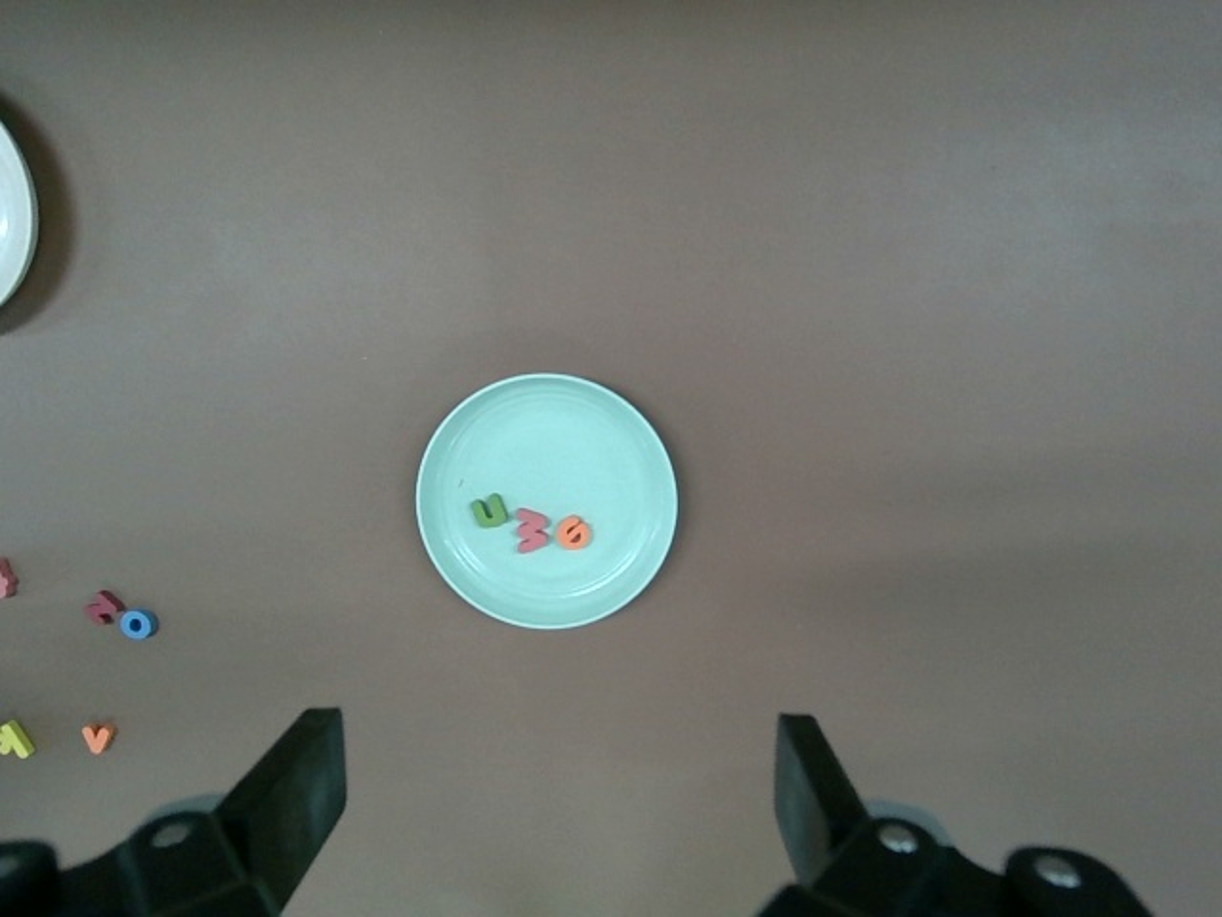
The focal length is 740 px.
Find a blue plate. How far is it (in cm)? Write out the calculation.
Position in the image: (554, 444)
Edge pixels: (417, 501), (676, 501)
Apparent size = 676 - 417 = 259 px
True size ≈ 19.9 cm
Depth = focal length * true size / apparent size = 740 * 19.9 / 259 = 56.9 cm
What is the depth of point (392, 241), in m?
0.557
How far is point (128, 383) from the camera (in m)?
0.584
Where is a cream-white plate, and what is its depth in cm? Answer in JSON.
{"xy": [23, 230], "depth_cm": 54.2}
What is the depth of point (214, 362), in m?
0.578
